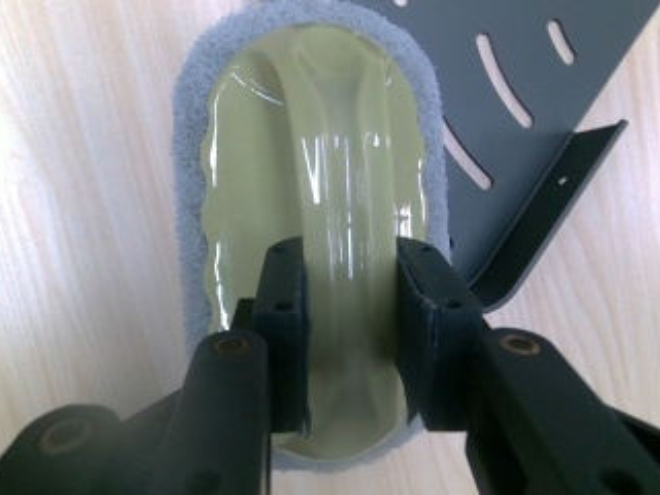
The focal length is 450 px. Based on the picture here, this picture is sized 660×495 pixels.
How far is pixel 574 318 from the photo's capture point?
27.3 centimetres

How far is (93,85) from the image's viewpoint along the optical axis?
21.5 centimetres

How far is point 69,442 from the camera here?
55 millimetres

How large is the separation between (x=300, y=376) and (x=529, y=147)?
223 mm

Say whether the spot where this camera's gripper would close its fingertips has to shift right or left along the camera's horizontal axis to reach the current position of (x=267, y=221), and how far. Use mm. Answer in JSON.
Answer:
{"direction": "left", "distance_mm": 19}

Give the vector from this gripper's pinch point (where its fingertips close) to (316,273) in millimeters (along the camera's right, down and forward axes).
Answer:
(-6, -1, -22)

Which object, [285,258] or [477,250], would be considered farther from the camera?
[477,250]

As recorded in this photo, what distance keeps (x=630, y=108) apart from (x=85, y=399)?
0.343 m

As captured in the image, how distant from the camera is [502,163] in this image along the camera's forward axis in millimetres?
252

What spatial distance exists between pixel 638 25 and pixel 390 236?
254mm

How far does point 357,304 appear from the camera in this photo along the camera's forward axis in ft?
0.298

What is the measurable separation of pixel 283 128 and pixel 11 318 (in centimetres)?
20.9

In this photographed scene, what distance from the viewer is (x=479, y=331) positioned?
0.253 feet

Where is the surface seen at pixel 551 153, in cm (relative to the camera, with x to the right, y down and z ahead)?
(12.3, -5.2, 25.5)

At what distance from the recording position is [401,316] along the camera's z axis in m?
0.091

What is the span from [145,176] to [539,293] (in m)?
0.229

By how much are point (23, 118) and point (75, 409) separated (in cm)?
21.0

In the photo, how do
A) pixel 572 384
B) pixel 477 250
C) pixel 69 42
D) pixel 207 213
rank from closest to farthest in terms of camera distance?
pixel 572 384 < pixel 207 213 < pixel 69 42 < pixel 477 250

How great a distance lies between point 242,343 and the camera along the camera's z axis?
0.073 metres

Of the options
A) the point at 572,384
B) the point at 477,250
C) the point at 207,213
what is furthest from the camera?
the point at 477,250

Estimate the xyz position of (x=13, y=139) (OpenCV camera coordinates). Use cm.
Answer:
(-15.6, -5.4, 21.2)

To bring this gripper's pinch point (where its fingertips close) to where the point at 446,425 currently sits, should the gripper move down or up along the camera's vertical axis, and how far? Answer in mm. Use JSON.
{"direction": "down", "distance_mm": 26}

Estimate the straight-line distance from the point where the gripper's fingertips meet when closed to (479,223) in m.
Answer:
0.163

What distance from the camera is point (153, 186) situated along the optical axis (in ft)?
0.741

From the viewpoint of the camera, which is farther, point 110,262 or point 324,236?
point 110,262

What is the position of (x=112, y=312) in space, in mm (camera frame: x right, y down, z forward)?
(-115, 34, 231)

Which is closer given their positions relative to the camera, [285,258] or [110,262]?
[285,258]
